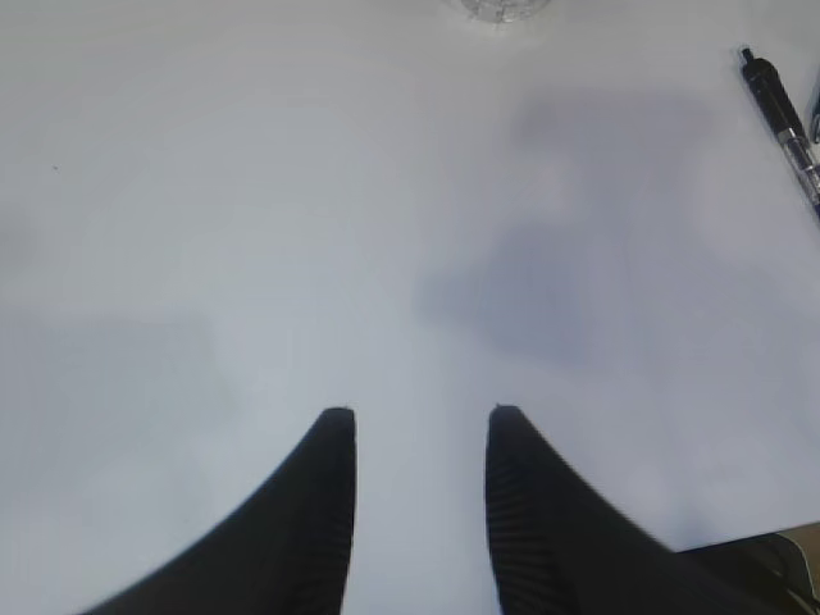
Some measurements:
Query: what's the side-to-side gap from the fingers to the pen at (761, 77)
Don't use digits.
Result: Right by one hundred eighty-six millimetres.
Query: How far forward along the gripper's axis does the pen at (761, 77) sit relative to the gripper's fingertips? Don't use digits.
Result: Two hundred sixty-three millimetres.
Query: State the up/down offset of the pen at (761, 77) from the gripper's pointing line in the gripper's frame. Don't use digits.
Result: Up by fifty-five millimetres.
